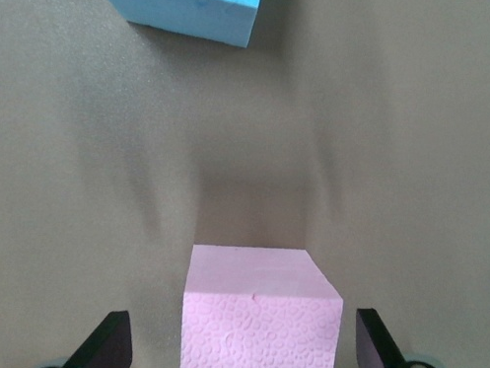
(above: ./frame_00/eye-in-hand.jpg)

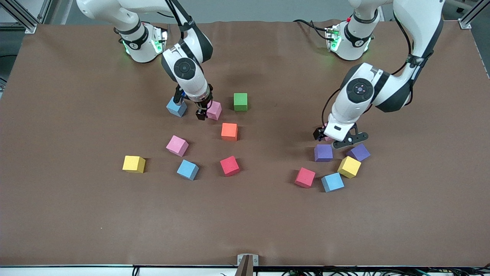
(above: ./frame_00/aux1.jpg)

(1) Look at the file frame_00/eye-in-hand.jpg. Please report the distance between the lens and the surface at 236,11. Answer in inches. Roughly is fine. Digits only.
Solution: 5
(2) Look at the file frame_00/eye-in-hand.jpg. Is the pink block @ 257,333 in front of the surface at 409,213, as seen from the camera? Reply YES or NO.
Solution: YES.
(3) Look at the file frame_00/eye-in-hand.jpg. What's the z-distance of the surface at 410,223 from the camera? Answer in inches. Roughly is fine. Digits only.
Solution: 8
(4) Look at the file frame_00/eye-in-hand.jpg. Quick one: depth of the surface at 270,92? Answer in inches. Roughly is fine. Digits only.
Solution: 8
